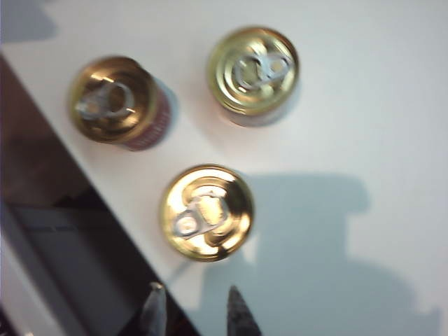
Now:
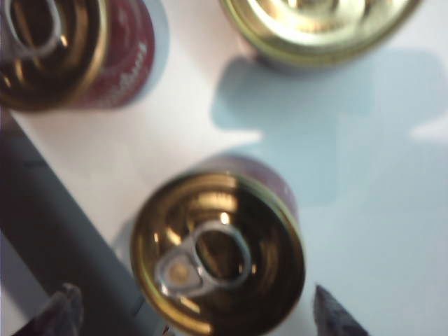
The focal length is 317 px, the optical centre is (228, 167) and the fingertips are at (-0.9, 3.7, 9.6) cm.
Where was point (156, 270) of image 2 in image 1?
[173, 225]
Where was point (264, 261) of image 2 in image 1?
[236, 212]
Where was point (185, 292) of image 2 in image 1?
[191, 236]
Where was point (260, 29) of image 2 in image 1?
[229, 102]
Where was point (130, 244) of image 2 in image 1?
[158, 210]
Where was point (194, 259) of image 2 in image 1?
[196, 215]
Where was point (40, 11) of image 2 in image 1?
[119, 96]
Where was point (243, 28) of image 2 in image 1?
[221, 102]
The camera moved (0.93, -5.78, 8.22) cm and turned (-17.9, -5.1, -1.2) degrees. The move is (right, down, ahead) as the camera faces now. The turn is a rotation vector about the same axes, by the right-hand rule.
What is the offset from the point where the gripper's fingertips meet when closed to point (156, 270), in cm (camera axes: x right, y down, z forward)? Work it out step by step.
Match in image 1: (173, 225)
Lens distortion: small
Corrected for the turn = (173, 225) rotated by (17.9, 5.1, 1.2) degrees = (202, 124)
Parallax in y = 124 - 270 = -146 px
Pixels from centre = 124 - 167 = -43 px
Depth = (focal length × move down - pixels from centre × move ahead) / parallax = (317 × (-5.78) - (-43) × 8.22) / (-146) = (-1832.26 - (-353.46)) / (-146) = -1478.8 / (-146) = 10.1 cm
Right of the camera = (x - centre x) × depth / focal length = (156 - 228) × 10.1 / 317 = -2.3 cm
Down from the camera = (y - centre y) × depth / focal length = (270 - 167) × 10.1 / 317 = 3.3 cm
Offset = (right, down, depth) - fingertips = (-2.3, 3.3, 10.1) - (-0.9, 3.7, 9.6) = (-1.4, -0.4, 0.5) cm
If I closed now, would that point be between the fingertips? maybe
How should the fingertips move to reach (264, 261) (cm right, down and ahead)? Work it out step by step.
Match in image 1: (236, 212)
Lens distortion: small
Corrected for the turn = (236, 212) rotated by (17.9, 5.1, 1.2) degrees = (265, 113)
Parallax in y = 113 - 261 = -148 px
Pixels from centre = 113 - 167 = -54 px
Depth = (focal length × move down - pixels from centre × move ahead) / parallax = (317 × (-5.78) - (-54) × 8.22) / (-148) = (-1832.26 - (-443.88)) / (-148) = -1388.38 / (-148) = 9.4 cm
Right of the camera = (x - centre x) × depth / focal length = (264 - 228) × 9.4 / 317 = 1.1 cm
Down from the camera = (y - centre y) × depth / focal length = (261 - 167) × 9.4 / 317 = 2.8 cm
Offset = (right, down, depth) - fingertips = (1.1, 2.8, 9.4) - (-0.9, 3.7, 9.6) = (2.0, -0.9, -0.2) cm
If I closed now, would that point be between the fingertips? yes
